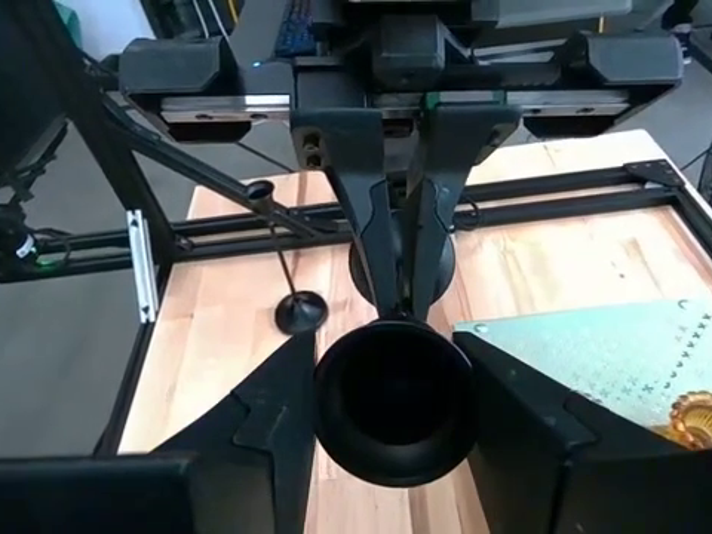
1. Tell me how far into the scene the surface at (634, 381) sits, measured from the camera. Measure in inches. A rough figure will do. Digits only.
15
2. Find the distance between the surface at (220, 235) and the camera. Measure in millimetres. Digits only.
763
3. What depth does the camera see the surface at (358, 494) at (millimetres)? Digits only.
472
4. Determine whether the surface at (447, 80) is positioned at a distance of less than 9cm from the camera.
No
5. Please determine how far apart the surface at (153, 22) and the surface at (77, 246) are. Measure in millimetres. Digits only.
3567
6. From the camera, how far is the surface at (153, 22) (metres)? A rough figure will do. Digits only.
3.63
